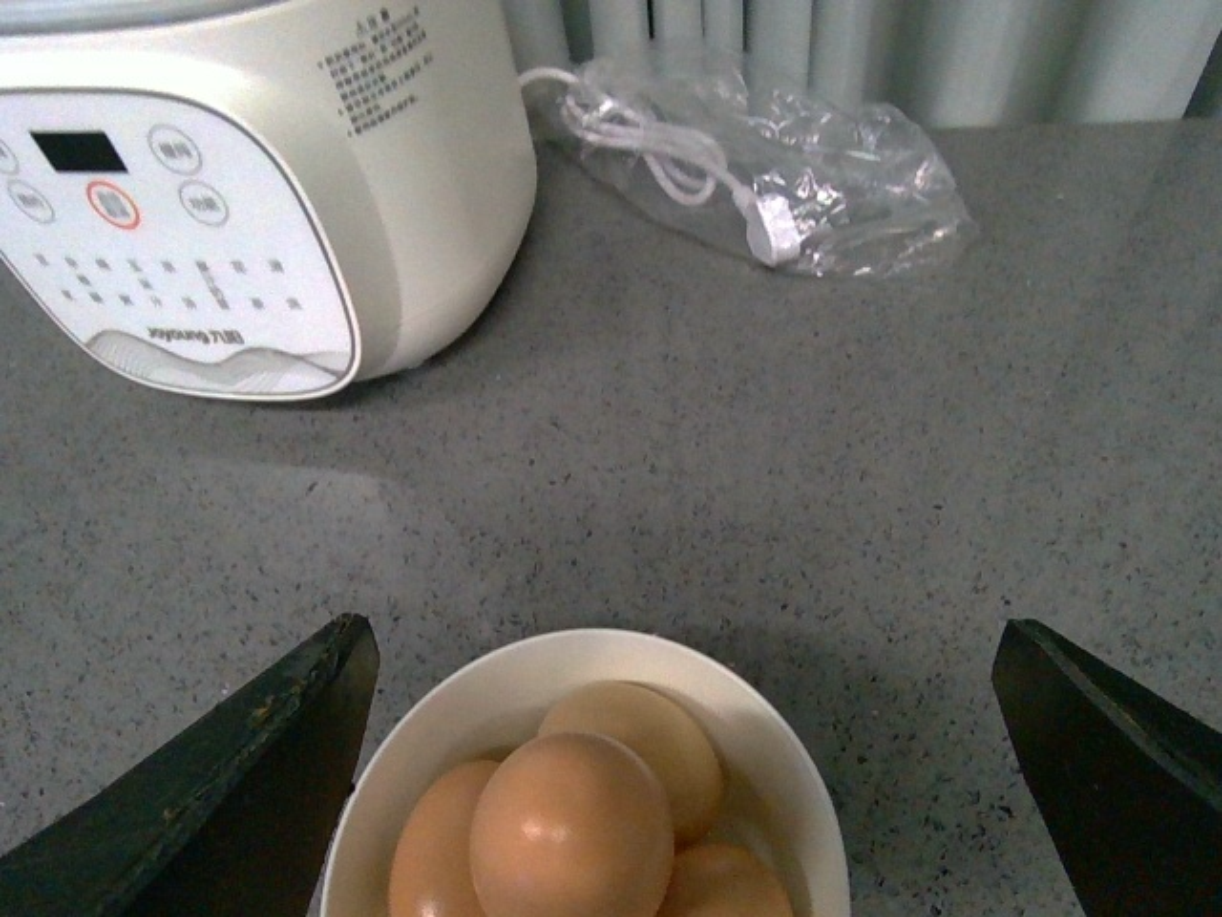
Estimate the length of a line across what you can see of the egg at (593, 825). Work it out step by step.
Actual size ≈ 4.1 cm
Edges: (472, 825), (671, 825)
Size in the image = 671 − 472 = 199 px
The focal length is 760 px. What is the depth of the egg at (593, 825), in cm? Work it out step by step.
Distance from the camera = focal length × actual size / size in the image = 760 × 4.1 / 199 = 15.7 cm
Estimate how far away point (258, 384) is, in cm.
32.7
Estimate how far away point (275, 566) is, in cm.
30.0
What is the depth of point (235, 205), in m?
0.26
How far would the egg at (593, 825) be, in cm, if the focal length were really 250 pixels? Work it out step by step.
Distance from the camera = focal length × actual size / size in the image = 250 × 4.1 / 199 = 5.2 cm
